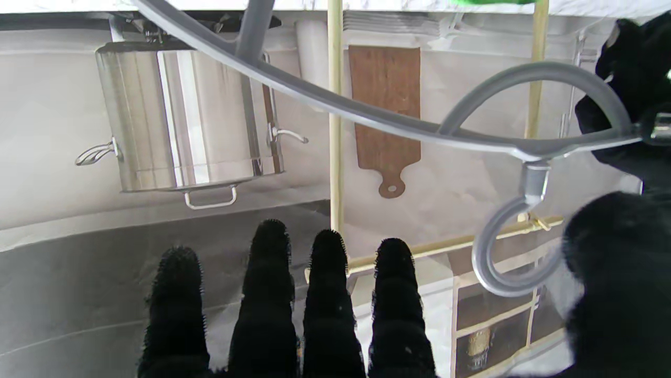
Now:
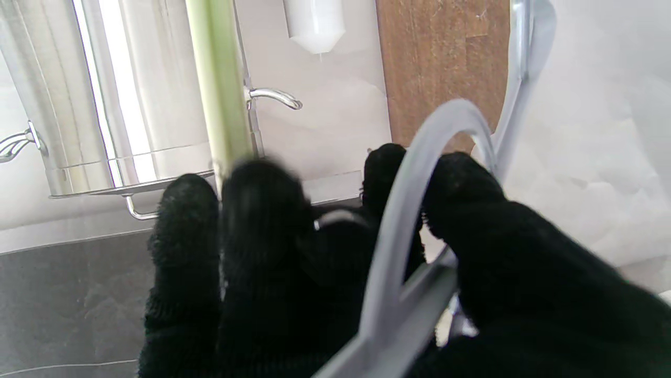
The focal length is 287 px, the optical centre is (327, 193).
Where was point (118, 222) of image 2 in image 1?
[175, 212]
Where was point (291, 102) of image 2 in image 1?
[302, 138]
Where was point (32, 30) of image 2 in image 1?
[126, 75]
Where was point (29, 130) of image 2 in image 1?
[111, 142]
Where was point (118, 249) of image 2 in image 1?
[174, 231]
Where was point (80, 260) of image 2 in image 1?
[142, 239]
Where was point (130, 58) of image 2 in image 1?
[198, 102]
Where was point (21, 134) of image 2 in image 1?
[104, 145]
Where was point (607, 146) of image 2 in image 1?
[469, 174]
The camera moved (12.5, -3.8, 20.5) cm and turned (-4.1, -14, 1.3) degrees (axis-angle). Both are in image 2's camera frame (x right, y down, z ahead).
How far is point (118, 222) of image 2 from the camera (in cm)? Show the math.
Same point in image 1: (175, 212)
Lens distortion: small
Corrected for the turn = (175, 212) rotated by (4.1, 14, -1.3) degrees = (256, 193)
Parallax in x = 256 - 118 = 138 px
Pixels from centre = 256 - 327 = -71 px
Depth = (focal length * move right - pixels from centre * move ahead) / parallax = (287 * 12.5 - (-71) * 20.5) / 138 = (3587.5 - (-1455.5)) / 138 = 5043 / 138 = 36.5 cm
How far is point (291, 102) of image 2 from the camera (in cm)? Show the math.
Same point in image 1: (302, 138)
Lens distortion: small
Corrected for the turn = (302, 138) rotated by (4.1, 14, -1.3) degrees = (371, 116)
Parallax in x = 371 - 291 = 80 px
Pixels from centre = 371 - 327 = 44 px
Depth = (focal length * move right - pixels from centre * move ahead) / parallax = (287 * 12.5 - 44 * 20.5) / 80 = (3587.5 - 902) / 80 = 2685.5 / 80 = 33.6 cm
